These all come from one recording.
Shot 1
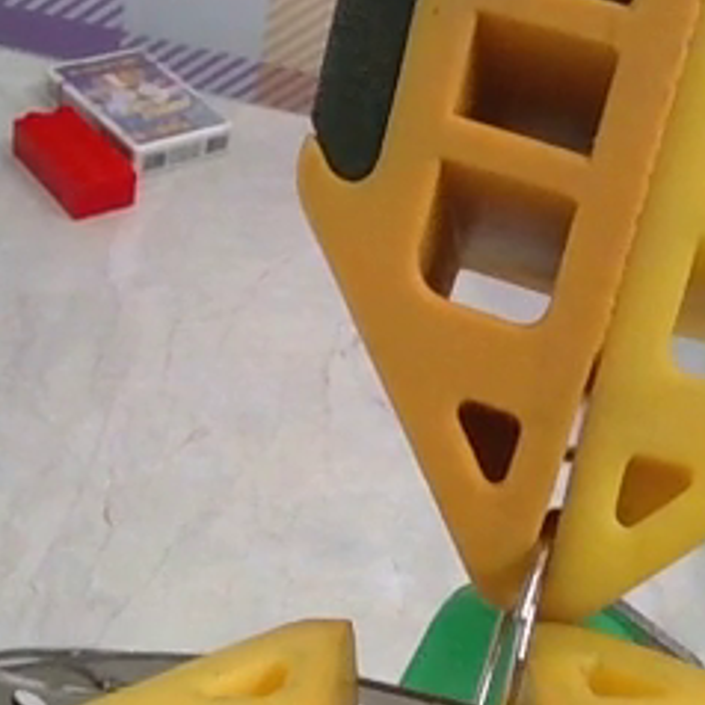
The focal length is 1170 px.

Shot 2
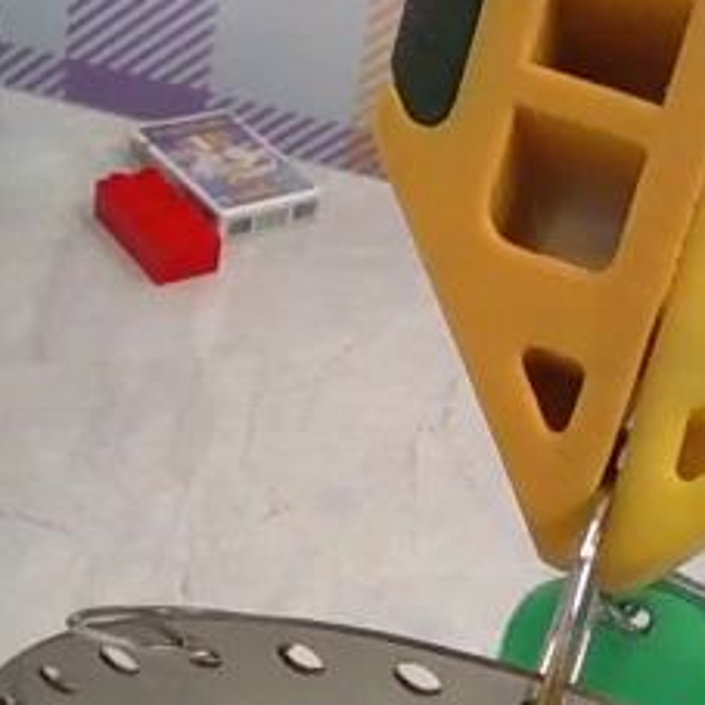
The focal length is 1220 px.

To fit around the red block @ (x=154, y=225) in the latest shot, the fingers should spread 4.1 centimetres.
